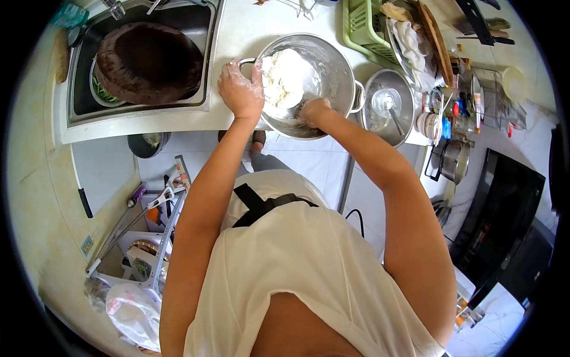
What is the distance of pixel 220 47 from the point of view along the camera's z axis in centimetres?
39.7

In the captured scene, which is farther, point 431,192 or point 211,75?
point 431,192

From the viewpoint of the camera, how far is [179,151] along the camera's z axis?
3.696 ft

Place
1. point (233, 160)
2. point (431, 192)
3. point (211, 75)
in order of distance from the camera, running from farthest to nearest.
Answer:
point (431, 192) > point (211, 75) > point (233, 160)

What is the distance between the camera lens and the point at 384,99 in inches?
21.04

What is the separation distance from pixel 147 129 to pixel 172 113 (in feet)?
0.347

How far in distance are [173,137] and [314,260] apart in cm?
121.4

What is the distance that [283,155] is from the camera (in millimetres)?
1389

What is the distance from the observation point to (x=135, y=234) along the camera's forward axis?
633 millimetres

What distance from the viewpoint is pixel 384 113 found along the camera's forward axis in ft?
1.833

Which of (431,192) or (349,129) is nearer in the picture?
(349,129)

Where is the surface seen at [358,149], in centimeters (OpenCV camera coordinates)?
(13.6, -3.7, 32.3)

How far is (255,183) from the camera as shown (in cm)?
39.4

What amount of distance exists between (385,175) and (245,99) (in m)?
0.283

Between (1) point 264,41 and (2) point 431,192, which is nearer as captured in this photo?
(1) point 264,41

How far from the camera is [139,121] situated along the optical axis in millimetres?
394

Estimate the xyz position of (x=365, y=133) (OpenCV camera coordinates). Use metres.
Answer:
(0.152, -0.066, 0.319)

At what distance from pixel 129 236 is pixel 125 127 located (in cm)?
59.7

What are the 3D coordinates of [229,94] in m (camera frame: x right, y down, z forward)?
(-0.108, -0.142, 0.315)

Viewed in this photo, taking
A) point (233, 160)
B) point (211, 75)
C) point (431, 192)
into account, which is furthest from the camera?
point (431, 192)

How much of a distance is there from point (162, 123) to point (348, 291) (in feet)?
1.864

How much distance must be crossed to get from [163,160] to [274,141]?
840mm

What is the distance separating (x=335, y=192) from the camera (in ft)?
5.407
